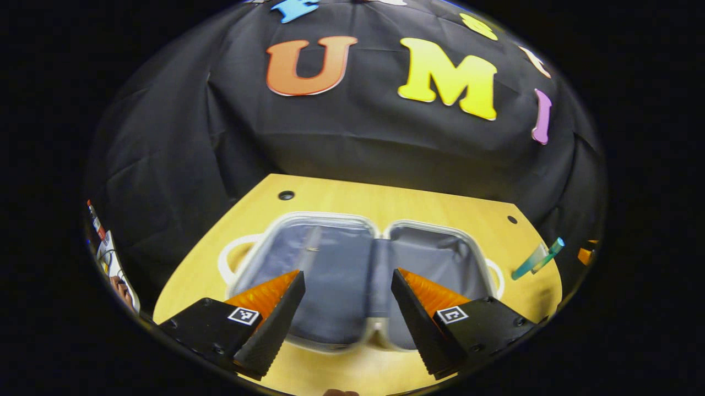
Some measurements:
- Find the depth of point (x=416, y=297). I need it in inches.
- The depth is 3.5 inches.
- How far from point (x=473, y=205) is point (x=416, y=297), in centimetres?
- Close to 59.4 centimetres.
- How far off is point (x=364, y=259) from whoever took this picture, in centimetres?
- Roughly 26.6 centimetres.
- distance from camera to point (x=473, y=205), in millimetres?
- Close to 523 millimetres.
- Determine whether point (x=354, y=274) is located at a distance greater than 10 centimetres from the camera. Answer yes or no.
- yes
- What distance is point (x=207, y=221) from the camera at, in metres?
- Point (x=207, y=221) sits about 0.533 metres away.
